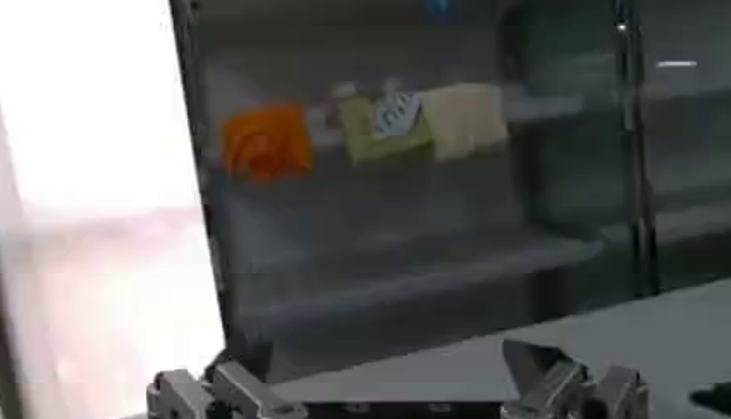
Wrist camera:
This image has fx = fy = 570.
1. Range to point (196,282)? Roughly is fine. Tell me briefly.
The camera sees point (196,282) at a depth of 6 ft.
2. Of point (233,129) and point (365,279), which one is farther from the camera? Tell me briefly.
In this photo, of point (365,279) and point (233,129), the more distant one is point (365,279).
3. What's the range from the camera to point (558,158)? Roughly is fine. Tell me briefly.
Point (558,158) lies at roughly 5 ft from the camera.
